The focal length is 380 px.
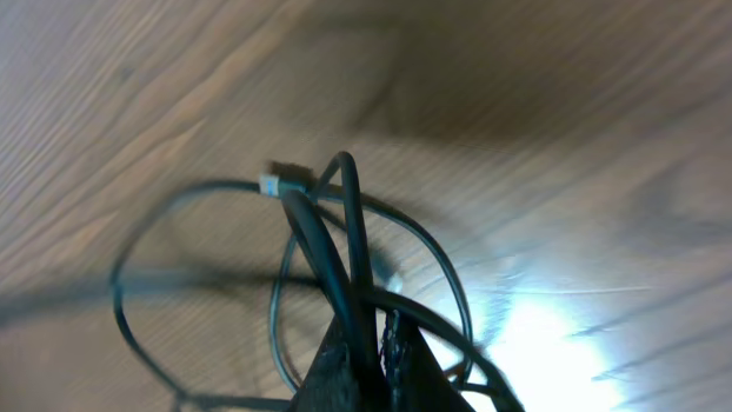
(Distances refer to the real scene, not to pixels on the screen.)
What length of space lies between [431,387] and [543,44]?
7.07 inches

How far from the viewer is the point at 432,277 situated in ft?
0.693

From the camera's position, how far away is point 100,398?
300 mm

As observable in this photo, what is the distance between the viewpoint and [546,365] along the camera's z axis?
19.7 centimetres

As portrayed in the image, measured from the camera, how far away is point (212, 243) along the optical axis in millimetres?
254

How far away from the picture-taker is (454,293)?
0.208m

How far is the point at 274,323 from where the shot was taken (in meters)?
0.245

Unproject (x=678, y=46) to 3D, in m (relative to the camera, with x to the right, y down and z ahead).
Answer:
(0.139, -0.071, 0.169)

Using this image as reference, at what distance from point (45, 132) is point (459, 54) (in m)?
0.315

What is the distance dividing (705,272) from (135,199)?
33.5 cm

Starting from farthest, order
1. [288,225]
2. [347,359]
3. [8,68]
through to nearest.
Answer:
[8,68]
[288,225]
[347,359]

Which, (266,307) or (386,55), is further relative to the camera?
(266,307)

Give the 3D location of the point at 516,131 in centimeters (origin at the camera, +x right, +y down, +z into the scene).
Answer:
(7.5, -3.8, 19.2)

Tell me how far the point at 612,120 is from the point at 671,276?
7.7 centimetres

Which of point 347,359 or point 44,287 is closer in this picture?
point 347,359

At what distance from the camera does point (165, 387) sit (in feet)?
0.913

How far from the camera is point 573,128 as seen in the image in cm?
18.4

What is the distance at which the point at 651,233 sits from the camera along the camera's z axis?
0.585ft

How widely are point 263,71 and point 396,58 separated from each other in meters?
0.083

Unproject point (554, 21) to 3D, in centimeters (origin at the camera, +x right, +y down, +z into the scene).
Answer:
(9.1, -8.8, 18.2)

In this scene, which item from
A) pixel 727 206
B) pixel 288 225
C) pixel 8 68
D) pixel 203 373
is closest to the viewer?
pixel 727 206

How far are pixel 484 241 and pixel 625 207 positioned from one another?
0.066 m
